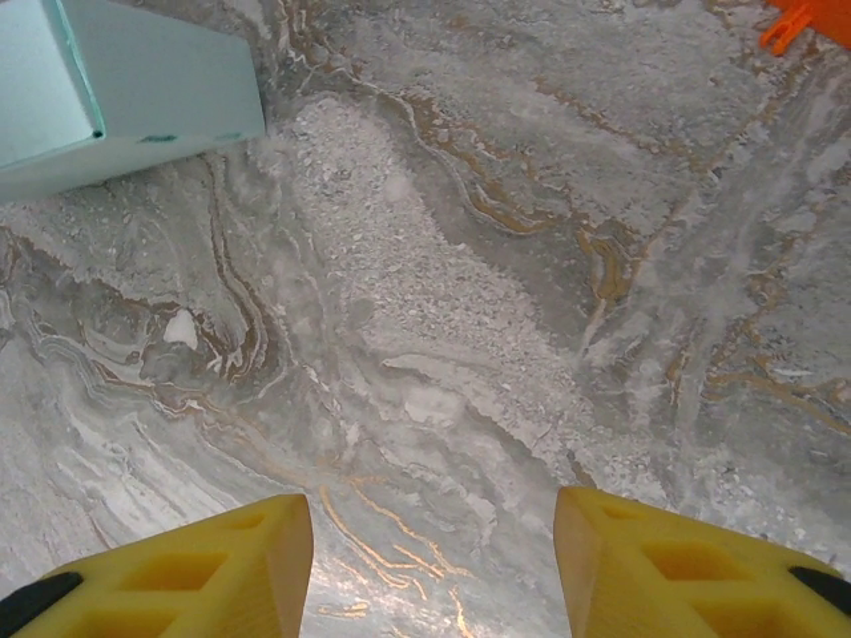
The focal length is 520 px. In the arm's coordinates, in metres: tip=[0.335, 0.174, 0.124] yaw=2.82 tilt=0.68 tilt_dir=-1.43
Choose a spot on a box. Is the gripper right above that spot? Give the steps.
Box: at (113, 89)
Where the gripper would land: (528, 455)
Error right in the picture ≈ -0.109 m
Error up in the picture ≈ 0.118 m
Picture right, in the arm's axes = (cos(yaw), sin(yaw)) = (cos(2.82), sin(2.82)) = (-0.949, 0.316)
Picture up, in the arm's axes = (-sin(yaw), cos(yaw)) = (-0.316, -0.949)
Move = error right × picture right + error up × picture up = -0.109 × (-0.949, 0.316) + 0.118 × (-0.316, -0.949) = (0.066, -0.146) m
Goal = tip + move = (0.335, 0.174) + (0.066, -0.146) = (0.401, 0.028) m
Length of the move = √(0.066² + (-0.146)²) = 0.160 m
Lined up (within 0.02 m)? 0.160 ≥ 0.02, so no
